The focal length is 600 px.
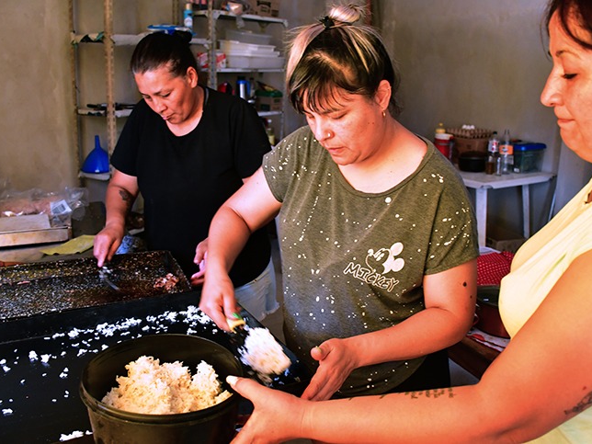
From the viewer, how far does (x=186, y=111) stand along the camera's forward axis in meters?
2.44

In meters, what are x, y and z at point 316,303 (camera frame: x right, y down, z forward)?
(0.06, 0.22, 1.64)

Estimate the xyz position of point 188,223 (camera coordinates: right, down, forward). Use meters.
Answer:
(-0.44, 0.01, 2.48)

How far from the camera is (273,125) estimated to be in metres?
6.28

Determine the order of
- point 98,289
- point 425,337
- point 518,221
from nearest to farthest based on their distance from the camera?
point 425,337 < point 98,289 < point 518,221

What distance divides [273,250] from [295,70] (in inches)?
172

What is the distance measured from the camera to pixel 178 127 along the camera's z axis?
2.50m

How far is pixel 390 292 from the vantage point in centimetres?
153

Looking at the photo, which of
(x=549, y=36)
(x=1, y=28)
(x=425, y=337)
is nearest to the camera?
(x=549, y=36)

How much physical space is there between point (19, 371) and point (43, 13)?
3.48 m

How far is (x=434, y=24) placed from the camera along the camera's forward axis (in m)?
5.77

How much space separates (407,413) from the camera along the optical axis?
0.96m

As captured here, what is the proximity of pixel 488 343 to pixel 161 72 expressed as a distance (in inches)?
64.5

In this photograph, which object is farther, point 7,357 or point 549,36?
point 7,357

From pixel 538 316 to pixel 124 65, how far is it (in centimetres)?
457

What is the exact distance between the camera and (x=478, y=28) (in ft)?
17.4

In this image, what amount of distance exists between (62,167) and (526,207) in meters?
3.75

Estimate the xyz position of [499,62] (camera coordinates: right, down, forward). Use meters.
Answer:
(1.75, -1.37, 5.14)

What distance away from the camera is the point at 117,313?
1.79 meters

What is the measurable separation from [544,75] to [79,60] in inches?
143

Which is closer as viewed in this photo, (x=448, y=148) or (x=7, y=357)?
(x=7, y=357)

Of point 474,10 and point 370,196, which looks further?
point 474,10

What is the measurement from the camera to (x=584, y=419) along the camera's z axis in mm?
1014
